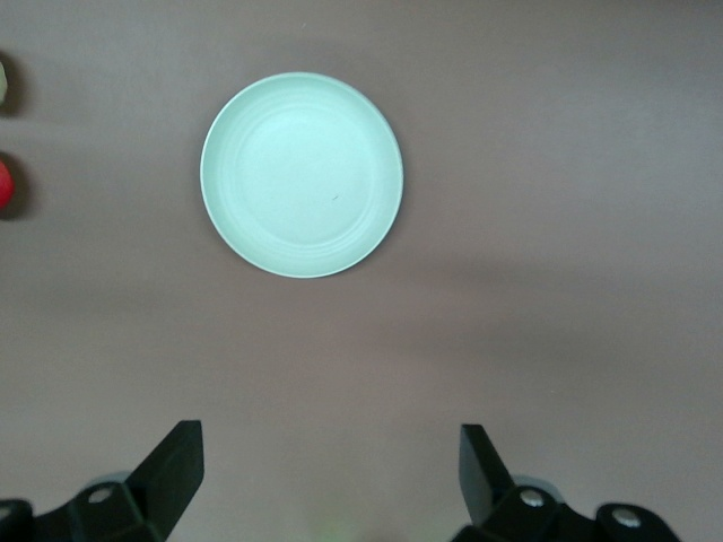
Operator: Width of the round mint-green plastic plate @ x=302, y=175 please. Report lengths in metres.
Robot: Just about 0.226 m.
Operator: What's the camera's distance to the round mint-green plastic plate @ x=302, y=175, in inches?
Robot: Estimated at 20.0 in.
